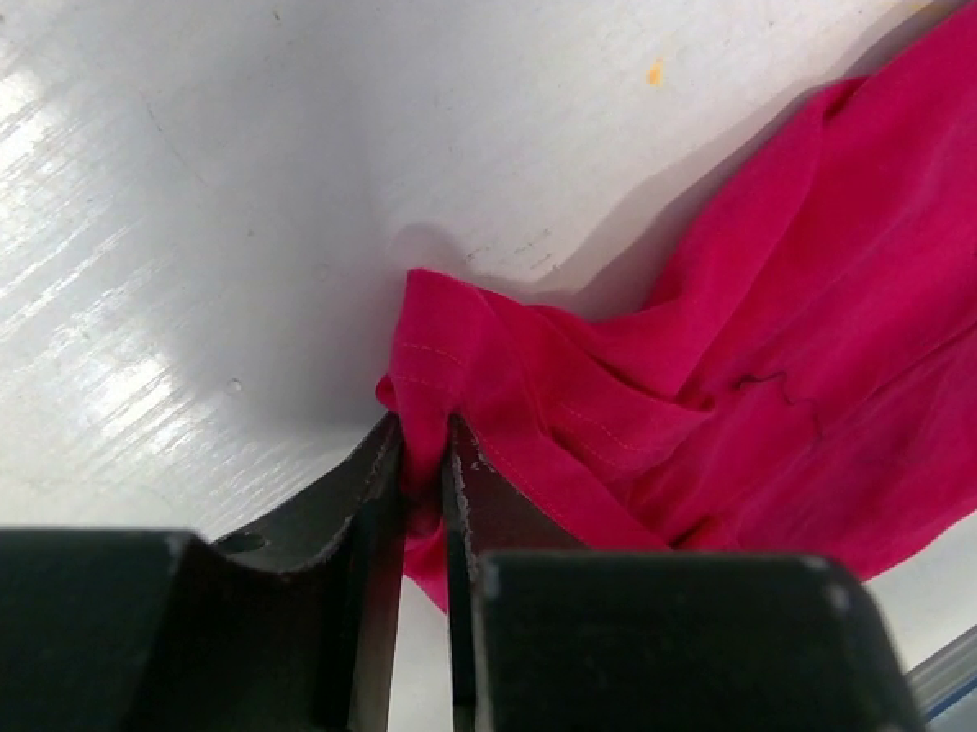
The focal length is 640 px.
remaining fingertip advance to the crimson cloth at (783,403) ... 1 in.
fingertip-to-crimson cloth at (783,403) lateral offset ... Right: 4 in.
